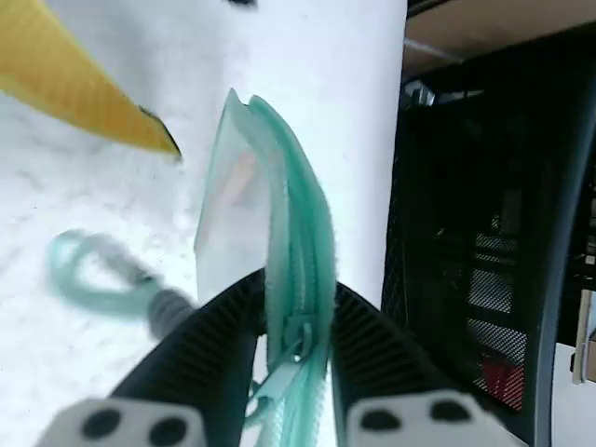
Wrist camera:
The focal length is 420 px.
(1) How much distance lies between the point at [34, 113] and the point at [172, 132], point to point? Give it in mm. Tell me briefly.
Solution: About 94 millimeters.
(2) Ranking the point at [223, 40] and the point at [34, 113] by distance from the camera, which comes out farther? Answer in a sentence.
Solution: The point at [223, 40] sits farther back.
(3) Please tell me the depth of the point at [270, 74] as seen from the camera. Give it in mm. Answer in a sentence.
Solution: Its depth is about 397 millimeters.
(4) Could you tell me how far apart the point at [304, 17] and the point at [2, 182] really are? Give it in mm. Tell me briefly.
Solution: Estimated: 302 millimeters.
